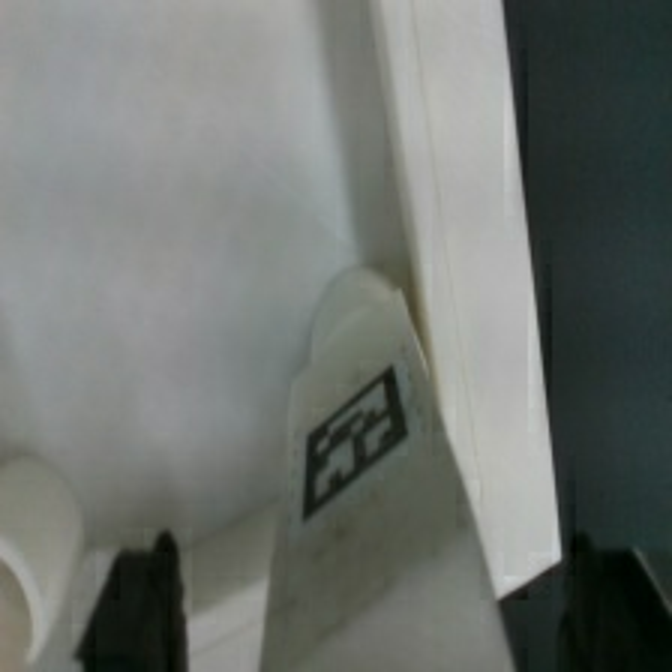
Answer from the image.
**Find the distance between the spot at [241, 466] and the spot at [604, 151].
A. 0.060 meters B. 0.131 meters C. 0.028 meters D. 0.013 meters**
B

**Quick one: the spot at [382, 346] nearer the lens than the spot at [88, 295]?
A. No B. Yes**
B

**How far would I have to move to get from the spot at [247, 634] to the spot at [88, 73] in a straight line?
A. 0.067 meters B. 0.250 meters C. 0.161 meters D. 0.104 meters**
D

